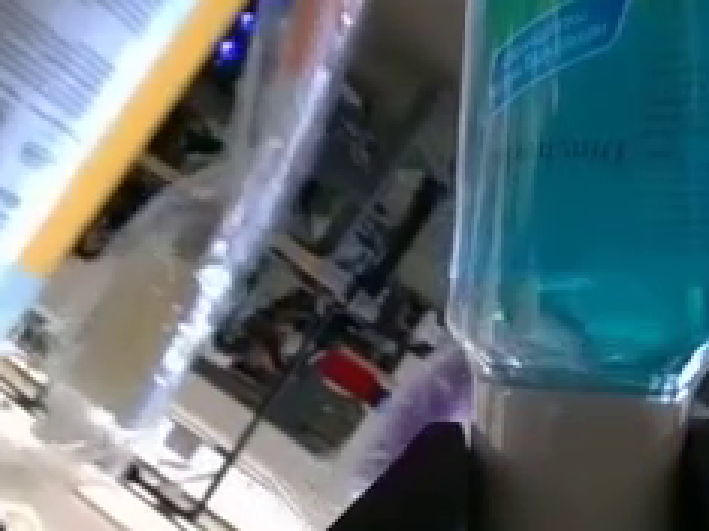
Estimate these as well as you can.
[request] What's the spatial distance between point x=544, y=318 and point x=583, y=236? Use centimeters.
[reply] 0.8 centimetres
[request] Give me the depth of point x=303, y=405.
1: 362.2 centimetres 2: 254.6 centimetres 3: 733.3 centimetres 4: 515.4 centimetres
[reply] 1
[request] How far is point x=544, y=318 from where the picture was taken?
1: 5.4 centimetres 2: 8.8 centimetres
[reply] 2
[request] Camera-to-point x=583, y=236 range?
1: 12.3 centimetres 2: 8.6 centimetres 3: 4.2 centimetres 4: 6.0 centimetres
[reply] 2
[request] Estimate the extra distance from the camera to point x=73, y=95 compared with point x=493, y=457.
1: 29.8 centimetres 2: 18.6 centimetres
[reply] 2
